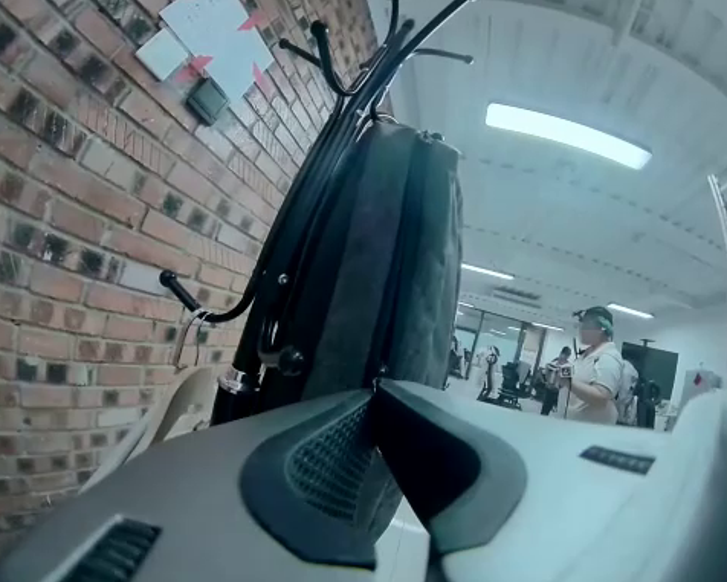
[request] How far is the bag at (387, 269) from me, looking through this camera (centimeters)? Roughly is fine.
[reply] approx. 13 centimeters
[request] What's the depth of the spot at pixel (539, 284) in this frame (centimeters)? Roughly is fine.
[reply] approx. 402 centimeters
[request] What's the depth of the spot at pixel (510, 330) in this frame (centimeters)? Roughly is fine.
[reply] approx. 420 centimeters
